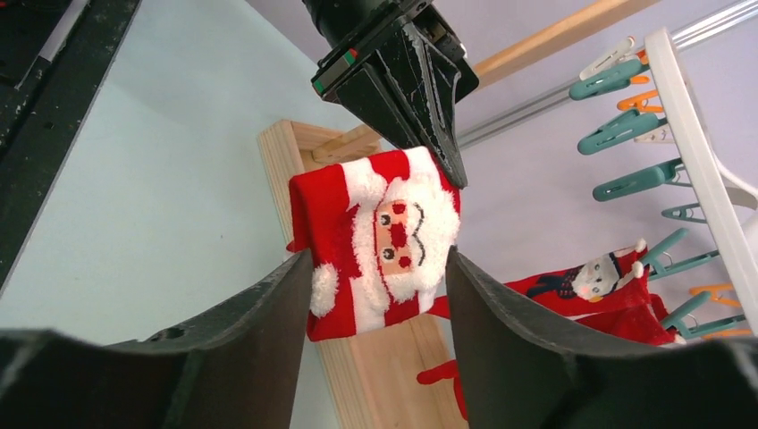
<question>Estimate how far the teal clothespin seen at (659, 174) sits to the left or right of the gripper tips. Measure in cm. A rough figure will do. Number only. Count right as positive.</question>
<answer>21</answer>
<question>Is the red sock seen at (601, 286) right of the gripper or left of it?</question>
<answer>right</answer>
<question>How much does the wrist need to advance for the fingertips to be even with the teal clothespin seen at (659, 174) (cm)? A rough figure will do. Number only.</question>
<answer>12</answer>
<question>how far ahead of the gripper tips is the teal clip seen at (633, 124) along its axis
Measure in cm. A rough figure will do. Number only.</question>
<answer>17</answer>
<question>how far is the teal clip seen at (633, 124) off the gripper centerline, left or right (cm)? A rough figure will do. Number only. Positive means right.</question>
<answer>20</answer>
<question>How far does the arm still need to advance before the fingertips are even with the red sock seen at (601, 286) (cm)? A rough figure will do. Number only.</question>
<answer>7</answer>
